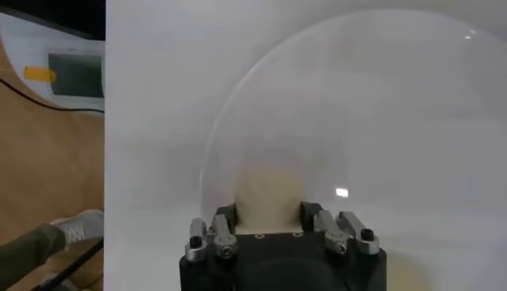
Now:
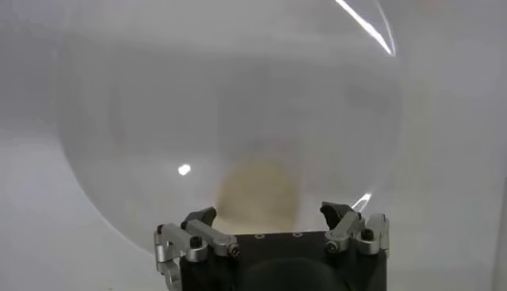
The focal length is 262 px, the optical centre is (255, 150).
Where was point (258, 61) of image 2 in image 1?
[384, 156]
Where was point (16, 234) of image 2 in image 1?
out of view
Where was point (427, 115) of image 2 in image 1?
out of view
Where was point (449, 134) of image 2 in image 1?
out of view
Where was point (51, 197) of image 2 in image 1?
hidden
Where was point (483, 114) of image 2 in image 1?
out of view
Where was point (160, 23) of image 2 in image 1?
[287, 125]
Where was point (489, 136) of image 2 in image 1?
out of view
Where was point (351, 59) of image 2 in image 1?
[495, 150]
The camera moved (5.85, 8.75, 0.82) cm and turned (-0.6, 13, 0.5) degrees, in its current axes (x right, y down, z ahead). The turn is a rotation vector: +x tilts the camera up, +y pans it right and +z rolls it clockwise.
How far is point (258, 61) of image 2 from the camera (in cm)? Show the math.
In image 1: (384, 156)
Lens distortion: small
Without the rotation = (384, 156) rotated by (0.6, -13, -0.5) degrees = (317, 152)
Parallax in y = 152 - 61 = 91 px
Pixels from centre = 152 - 150 = 2 px
Depth = (focal length × move down - pixels from centre × move ahead) / parallax = (262 × 8.75 - 2 × 0.82) / 91 = (2292.5 - 1.64) / 91 = 2290.86 / 91 = 25.2 cm
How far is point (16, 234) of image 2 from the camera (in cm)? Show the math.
In image 1: out of view, so can't triangulate
Depth by eye ≈ 22.7 cm
